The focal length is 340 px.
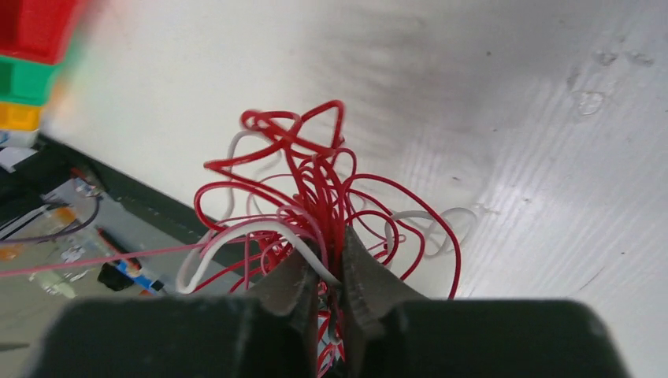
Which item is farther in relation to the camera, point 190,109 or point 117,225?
point 117,225

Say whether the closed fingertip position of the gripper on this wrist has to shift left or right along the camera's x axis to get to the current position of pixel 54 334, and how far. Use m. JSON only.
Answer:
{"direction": "left", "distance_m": 0.024}

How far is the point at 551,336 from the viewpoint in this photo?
0.030m

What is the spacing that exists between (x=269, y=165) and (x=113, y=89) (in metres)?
0.187

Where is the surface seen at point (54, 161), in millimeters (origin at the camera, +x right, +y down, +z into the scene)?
(-466, -45, 570)

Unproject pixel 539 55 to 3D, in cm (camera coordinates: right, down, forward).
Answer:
(8.2, -5.2, 13.1)

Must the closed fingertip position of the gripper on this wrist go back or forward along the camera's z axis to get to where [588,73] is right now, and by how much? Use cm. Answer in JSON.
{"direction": "back", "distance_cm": 2.2}

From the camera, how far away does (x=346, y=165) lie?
23.0cm

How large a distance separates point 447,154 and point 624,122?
7.4 cm

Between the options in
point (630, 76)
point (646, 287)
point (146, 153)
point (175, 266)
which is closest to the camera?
point (630, 76)

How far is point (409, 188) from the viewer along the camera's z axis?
0.214m

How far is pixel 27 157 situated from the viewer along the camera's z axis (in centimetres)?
58.0

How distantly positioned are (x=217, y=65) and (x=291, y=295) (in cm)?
20.3

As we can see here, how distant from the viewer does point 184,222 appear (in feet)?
1.595

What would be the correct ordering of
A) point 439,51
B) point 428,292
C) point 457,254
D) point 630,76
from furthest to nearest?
point 428,292 → point 457,254 → point 439,51 → point 630,76

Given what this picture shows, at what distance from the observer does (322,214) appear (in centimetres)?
12.8

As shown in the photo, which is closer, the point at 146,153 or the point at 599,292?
the point at 599,292

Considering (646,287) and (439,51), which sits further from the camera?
(646,287)

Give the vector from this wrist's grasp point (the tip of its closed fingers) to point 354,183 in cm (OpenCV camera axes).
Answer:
(1.8, -2.2, 8.8)

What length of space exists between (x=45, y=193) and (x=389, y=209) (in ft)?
2.092

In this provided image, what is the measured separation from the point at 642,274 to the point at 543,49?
13.0 cm

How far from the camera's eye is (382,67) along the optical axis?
0.169 metres

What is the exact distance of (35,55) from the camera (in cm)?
27.1

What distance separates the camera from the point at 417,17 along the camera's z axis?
14.6 cm

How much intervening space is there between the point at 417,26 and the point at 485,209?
4.25 inches

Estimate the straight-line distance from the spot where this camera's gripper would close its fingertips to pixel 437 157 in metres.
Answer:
0.080

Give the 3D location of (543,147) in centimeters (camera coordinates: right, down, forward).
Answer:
(9.8, -1.9, 15.4)
